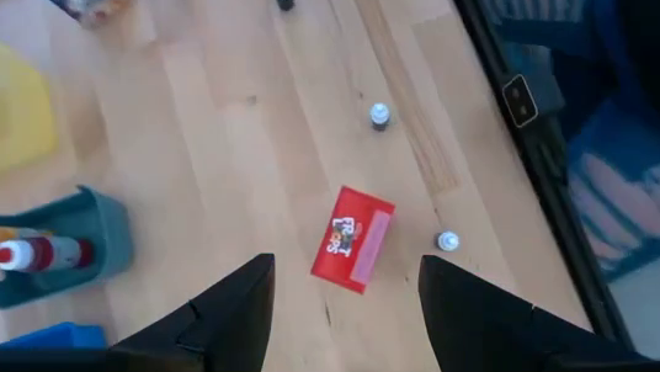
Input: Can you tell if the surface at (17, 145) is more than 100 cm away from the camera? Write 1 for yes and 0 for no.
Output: 0
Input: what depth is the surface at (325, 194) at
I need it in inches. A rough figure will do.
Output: 17
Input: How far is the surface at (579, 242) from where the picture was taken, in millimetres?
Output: 390
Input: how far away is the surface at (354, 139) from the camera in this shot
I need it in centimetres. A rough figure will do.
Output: 43
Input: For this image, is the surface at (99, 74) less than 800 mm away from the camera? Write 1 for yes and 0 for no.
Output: 1
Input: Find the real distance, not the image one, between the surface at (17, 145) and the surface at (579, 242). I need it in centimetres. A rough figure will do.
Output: 65
